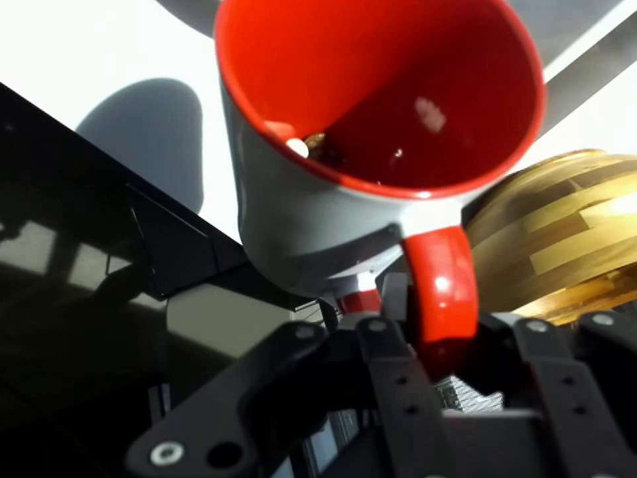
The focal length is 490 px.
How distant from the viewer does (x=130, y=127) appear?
0.33m

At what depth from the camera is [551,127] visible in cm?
50.2

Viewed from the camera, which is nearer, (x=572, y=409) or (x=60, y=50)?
(x=572, y=409)

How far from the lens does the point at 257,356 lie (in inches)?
4.45

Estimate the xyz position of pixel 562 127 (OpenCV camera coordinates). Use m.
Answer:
(0.258, -0.118, 0.515)

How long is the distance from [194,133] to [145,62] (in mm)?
76

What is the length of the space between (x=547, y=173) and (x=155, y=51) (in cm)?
38.9

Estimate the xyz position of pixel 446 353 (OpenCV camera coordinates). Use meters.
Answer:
(0.035, 0.032, 0.133)

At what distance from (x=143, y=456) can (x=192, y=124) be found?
0.30 meters

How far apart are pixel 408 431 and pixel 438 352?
53mm

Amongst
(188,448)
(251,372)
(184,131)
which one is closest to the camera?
(188,448)

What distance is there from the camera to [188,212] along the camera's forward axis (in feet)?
1.51

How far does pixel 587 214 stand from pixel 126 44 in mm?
390

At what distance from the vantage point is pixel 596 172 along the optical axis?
0.46m

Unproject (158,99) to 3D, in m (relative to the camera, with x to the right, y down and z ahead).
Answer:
(-0.104, -0.091, 0.318)

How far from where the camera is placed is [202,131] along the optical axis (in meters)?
0.36

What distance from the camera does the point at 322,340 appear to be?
0.12 m

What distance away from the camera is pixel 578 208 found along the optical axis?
43.9 cm

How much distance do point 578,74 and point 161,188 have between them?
0.38 meters

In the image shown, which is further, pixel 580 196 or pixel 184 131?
pixel 580 196

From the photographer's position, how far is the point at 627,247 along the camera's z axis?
400 mm

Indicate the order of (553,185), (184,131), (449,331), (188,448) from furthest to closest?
(553,185) > (184,131) > (449,331) > (188,448)

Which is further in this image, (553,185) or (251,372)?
(553,185)
